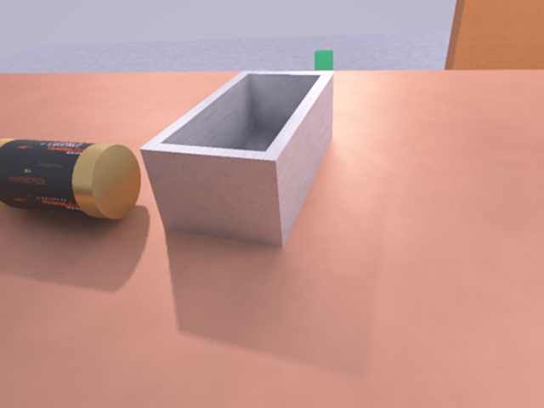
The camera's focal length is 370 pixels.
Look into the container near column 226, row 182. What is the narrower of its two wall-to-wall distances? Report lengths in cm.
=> approximately 6.9 cm
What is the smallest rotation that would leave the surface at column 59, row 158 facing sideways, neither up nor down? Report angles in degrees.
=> approximately 62°
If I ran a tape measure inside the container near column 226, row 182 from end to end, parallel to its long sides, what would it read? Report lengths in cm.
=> approximately 14.9 cm
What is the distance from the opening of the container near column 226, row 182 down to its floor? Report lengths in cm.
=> approximately 5.3 cm
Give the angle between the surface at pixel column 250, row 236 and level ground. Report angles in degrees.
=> approximately 90°
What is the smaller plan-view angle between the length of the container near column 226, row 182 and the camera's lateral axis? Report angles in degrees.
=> approximately 72°
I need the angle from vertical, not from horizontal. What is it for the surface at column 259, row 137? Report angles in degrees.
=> approximately 90°
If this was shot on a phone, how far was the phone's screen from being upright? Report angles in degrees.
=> approximately 34°
